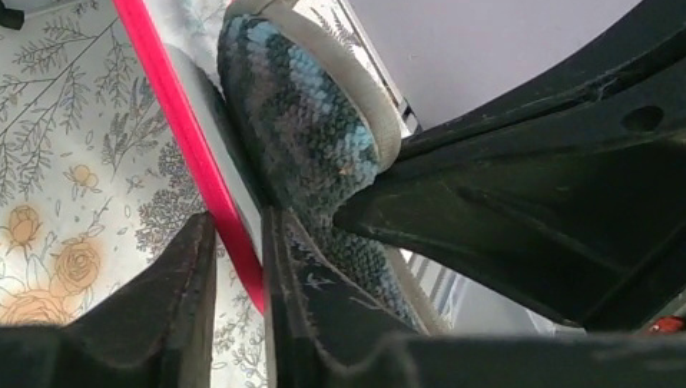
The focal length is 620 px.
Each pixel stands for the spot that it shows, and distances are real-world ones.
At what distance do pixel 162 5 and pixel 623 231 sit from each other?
134 millimetres

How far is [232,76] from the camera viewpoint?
0.535ft

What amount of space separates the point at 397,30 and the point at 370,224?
0.490 metres

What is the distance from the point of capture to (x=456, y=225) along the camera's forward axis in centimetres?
17.7

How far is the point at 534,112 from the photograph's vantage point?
171 mm

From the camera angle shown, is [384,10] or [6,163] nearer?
[6,163]

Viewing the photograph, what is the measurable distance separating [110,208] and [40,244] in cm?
4.8

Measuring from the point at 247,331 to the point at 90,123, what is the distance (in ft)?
0.593

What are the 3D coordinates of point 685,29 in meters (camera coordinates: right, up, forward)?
(0.083, 0.041, 0.160)

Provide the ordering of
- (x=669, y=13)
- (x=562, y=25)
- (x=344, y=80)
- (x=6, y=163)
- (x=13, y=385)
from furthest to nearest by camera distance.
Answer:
1. (x=562, y=25)
2. (x=6, y=163)
3. (x=669, y=13)
4. (x=344, y=80)
5. (x=13, y=385)

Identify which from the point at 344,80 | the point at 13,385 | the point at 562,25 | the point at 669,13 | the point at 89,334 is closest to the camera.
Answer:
the point at 13,385

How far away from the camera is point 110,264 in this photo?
35.0 cm

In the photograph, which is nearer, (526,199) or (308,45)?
(308,45)

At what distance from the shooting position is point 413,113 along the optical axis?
0.668 meters

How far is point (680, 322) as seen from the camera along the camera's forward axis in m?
0.177

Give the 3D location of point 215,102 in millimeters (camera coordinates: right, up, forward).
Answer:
(-36, 26, 169)

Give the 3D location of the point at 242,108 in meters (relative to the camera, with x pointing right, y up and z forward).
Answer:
(-0.028, 0.023, 0.164)

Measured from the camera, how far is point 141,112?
372 mm

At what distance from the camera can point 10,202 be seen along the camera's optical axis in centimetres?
30.4

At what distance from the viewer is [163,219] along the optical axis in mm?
381

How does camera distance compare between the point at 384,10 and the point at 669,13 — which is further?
the point at 384,10

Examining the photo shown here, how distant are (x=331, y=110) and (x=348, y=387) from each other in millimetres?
107

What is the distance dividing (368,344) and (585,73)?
0.124 meters
